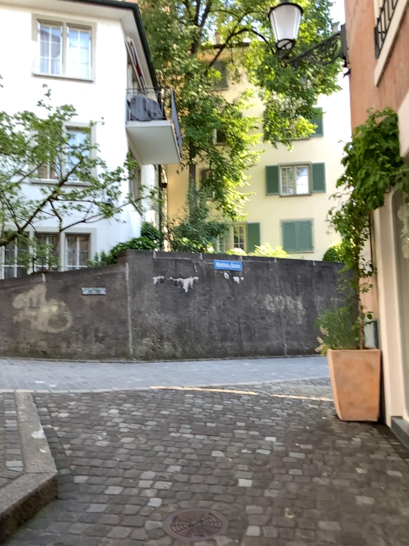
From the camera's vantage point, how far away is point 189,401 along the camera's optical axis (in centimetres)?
432

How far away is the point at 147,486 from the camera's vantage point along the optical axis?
8.22 ft

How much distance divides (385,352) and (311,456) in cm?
134

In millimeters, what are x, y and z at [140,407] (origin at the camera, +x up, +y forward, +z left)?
(-1203, 4016, 574)

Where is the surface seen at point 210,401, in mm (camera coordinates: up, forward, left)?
(-1245, 4359, -53)

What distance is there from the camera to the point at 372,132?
3236 millimetres

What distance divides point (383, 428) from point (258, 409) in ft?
3.49

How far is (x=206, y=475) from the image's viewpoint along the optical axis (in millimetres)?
2633

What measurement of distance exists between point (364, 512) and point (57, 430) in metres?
2.22

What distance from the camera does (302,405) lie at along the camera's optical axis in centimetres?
439

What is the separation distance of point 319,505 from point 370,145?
2.38m

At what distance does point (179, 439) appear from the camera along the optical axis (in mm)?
3234

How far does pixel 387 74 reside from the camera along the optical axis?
325cm

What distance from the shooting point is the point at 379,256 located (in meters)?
3.93

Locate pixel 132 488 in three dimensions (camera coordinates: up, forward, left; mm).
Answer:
(-1186, 2480, 401)

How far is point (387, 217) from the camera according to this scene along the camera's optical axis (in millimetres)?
3750

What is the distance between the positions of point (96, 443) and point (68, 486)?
2.03 ft
